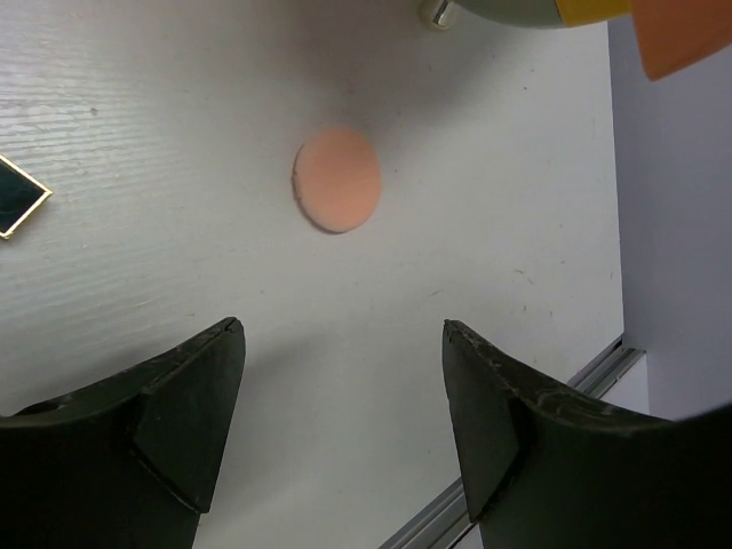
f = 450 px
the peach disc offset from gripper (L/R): 7mm left.
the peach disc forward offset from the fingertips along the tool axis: 127mm.
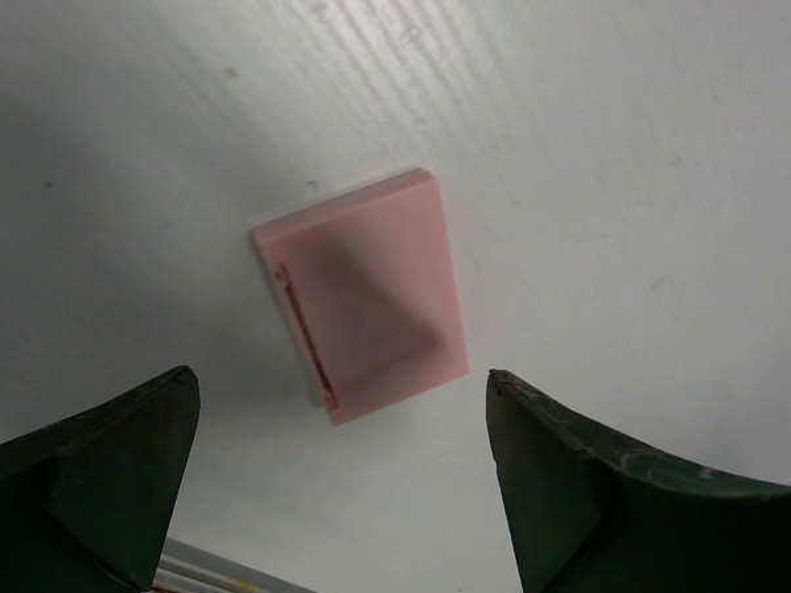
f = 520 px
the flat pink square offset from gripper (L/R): 8mm right.
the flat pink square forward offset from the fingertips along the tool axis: 21mm.
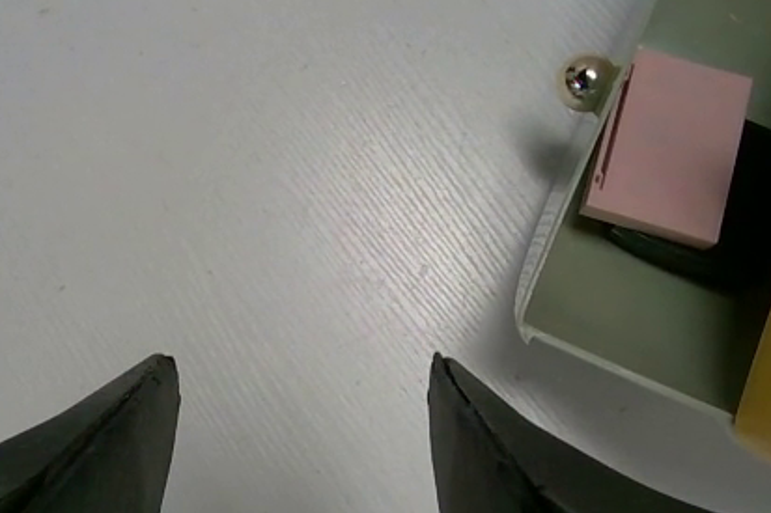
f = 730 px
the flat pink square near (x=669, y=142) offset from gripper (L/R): 138mm right.
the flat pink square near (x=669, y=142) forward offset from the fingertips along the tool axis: 147mm.
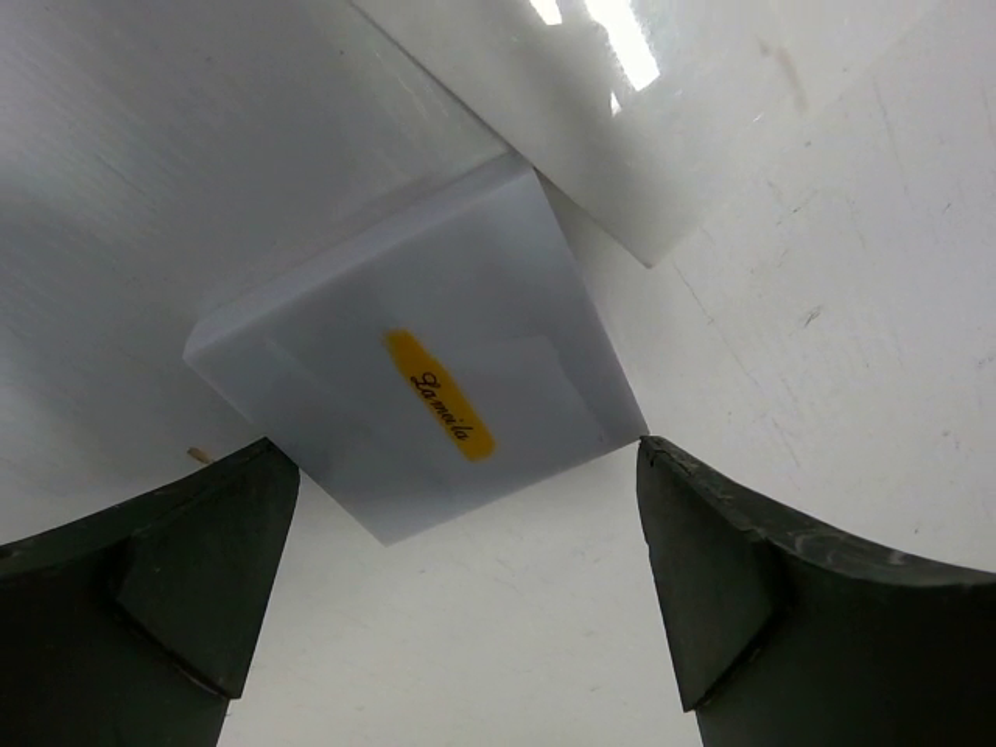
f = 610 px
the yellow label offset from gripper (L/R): 8mm left.
